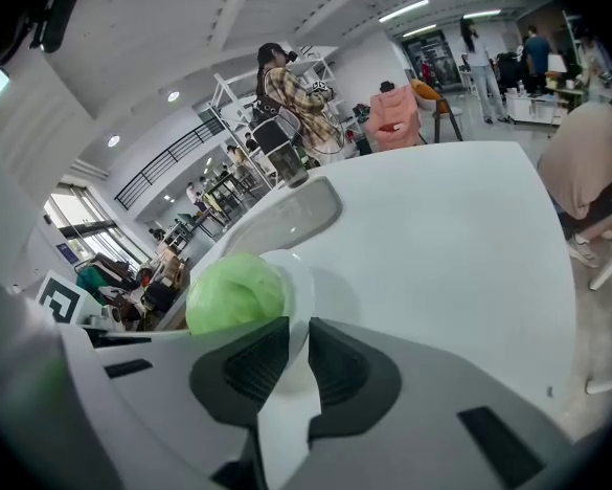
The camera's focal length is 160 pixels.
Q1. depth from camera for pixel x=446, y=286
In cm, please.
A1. 11.3

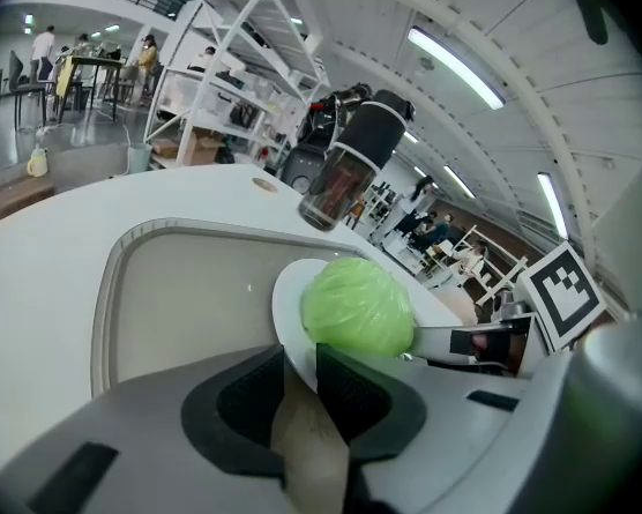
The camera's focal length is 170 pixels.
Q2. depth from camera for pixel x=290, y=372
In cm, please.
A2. 11.0

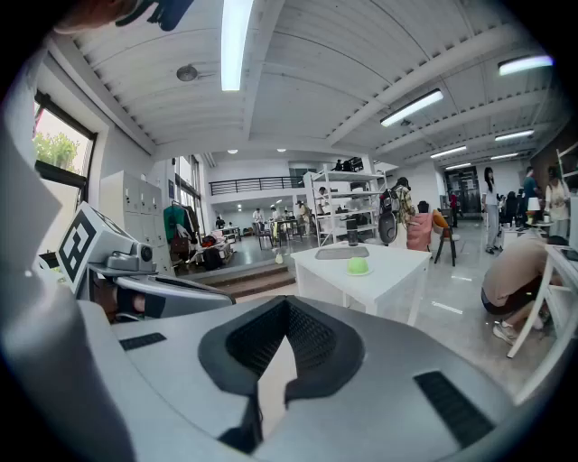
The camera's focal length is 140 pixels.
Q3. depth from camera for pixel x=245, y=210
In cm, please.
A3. 609.9

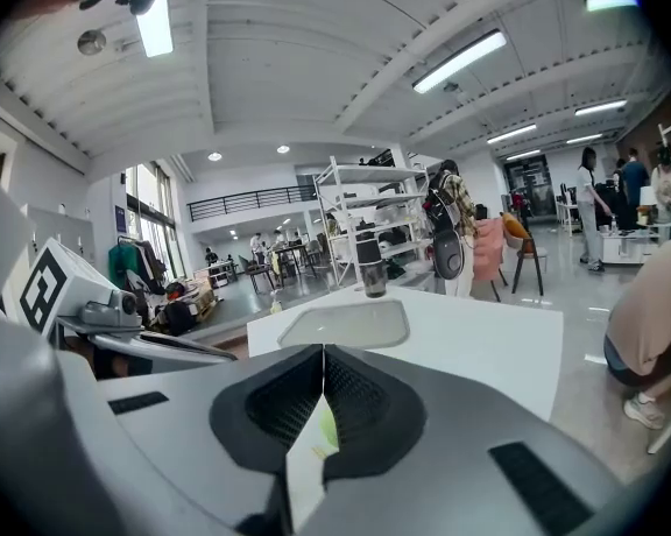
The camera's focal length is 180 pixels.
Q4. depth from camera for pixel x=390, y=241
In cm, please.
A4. 341.4

